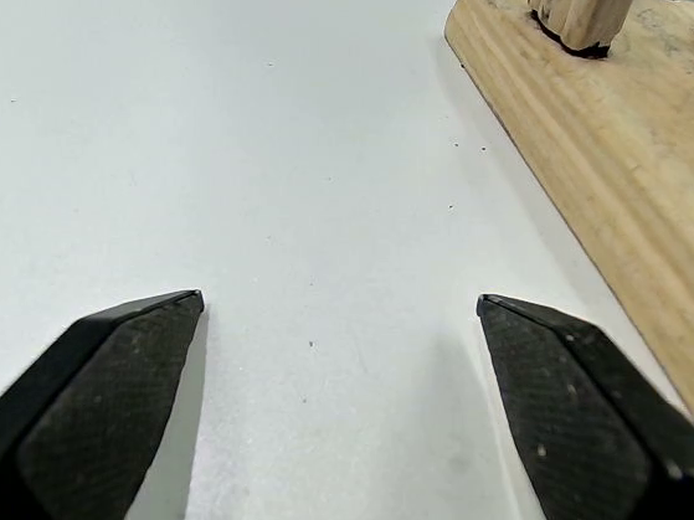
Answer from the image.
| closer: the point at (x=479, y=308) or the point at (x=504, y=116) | The point at (x=479, y=308). |
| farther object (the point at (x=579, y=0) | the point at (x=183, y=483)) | The point at (x=579, y=0). |
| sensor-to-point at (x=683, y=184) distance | 112 mm. |
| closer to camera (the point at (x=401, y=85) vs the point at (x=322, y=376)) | The point at (x=322, y=376). |
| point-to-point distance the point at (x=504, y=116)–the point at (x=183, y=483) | 175 mm. |
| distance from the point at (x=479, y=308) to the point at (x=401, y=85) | 120 mm. |
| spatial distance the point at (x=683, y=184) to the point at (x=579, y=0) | 85 mm. |
